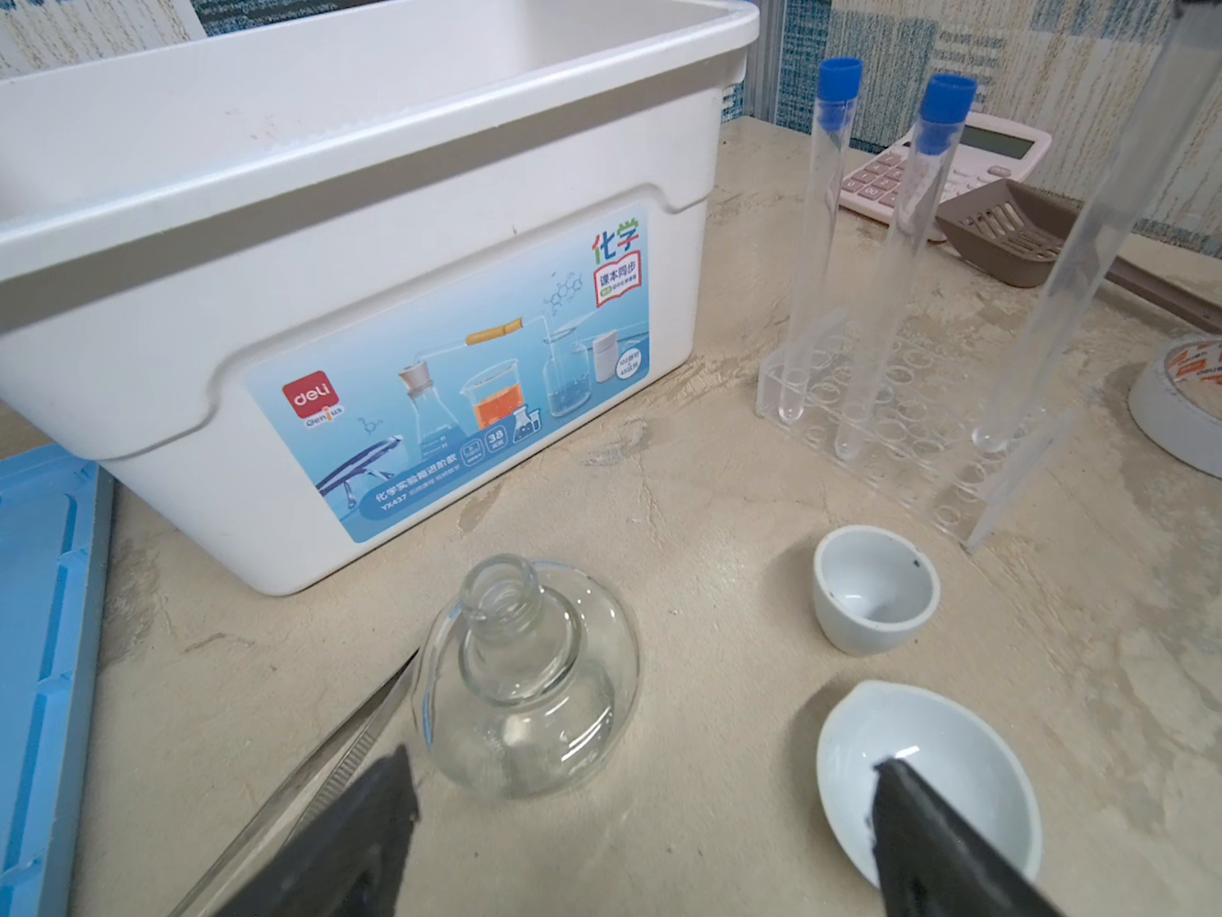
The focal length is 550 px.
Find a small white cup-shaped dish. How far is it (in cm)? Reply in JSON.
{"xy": [876, 580], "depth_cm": 23.2}
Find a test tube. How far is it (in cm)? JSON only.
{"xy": [947, 97], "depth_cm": 18.0}
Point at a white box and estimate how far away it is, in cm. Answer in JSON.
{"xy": [165, 220], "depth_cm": 14.6}
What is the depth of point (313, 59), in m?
0.320
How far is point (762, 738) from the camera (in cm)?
21.1
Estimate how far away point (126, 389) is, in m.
0.171
